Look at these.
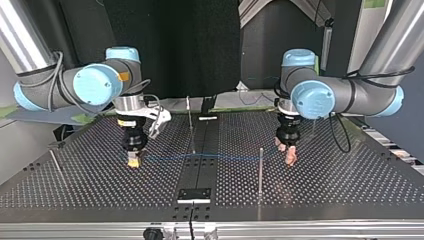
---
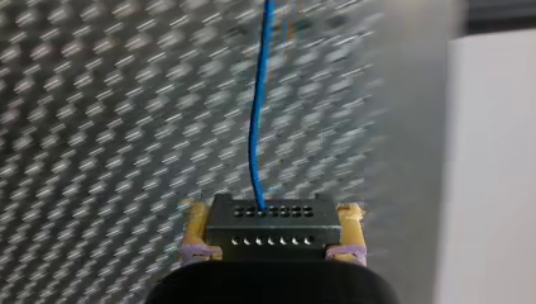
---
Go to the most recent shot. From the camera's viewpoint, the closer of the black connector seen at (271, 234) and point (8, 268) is the black connector seen at (271, 234).
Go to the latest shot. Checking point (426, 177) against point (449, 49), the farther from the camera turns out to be point (426, 177).
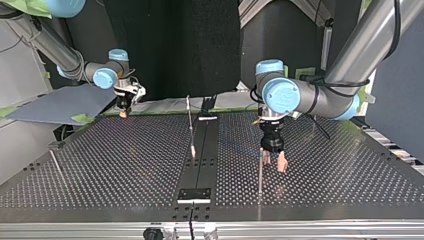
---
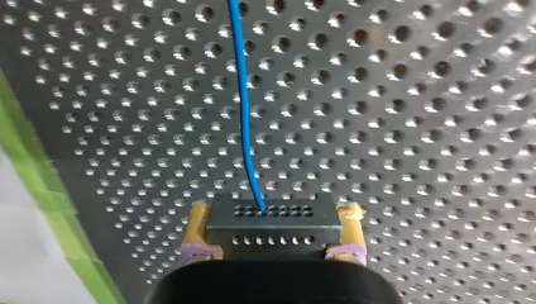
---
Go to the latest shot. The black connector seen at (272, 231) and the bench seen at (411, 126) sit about 13.7cm from each other.
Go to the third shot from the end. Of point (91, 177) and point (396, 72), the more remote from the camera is point (91, 177).
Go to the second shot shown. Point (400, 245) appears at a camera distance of 29.7cm.
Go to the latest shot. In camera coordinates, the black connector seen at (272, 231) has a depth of 11.4cm.
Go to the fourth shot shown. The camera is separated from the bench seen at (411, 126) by 21.8cm.
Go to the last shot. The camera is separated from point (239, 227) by 11.4cm.
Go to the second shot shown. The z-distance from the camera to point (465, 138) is 28.4cm.
